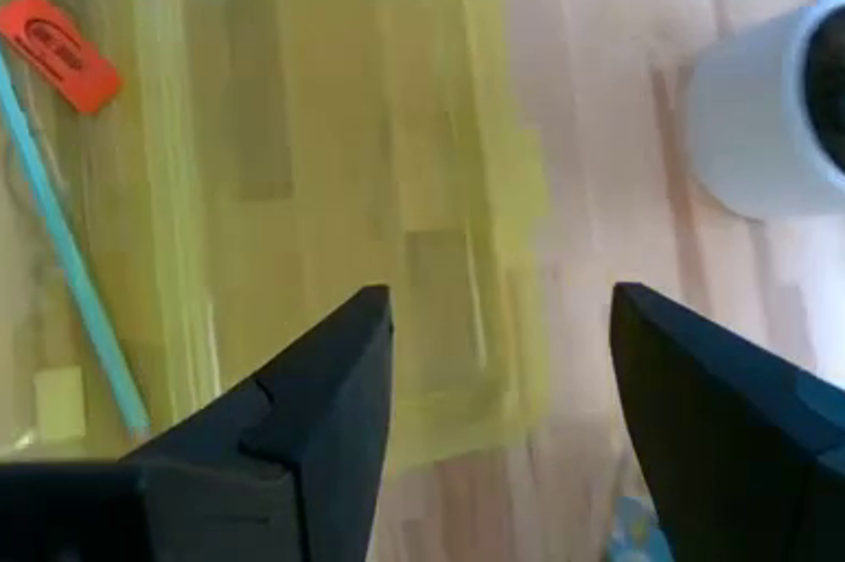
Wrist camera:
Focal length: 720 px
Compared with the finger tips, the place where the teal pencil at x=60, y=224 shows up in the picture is higher.
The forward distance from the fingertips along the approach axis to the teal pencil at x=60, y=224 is 144 mm.
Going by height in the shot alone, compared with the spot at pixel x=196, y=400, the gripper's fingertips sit higher.
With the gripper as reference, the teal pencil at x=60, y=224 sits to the left.
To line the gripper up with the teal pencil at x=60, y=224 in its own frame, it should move 149 mm to the left and 46 mm down.
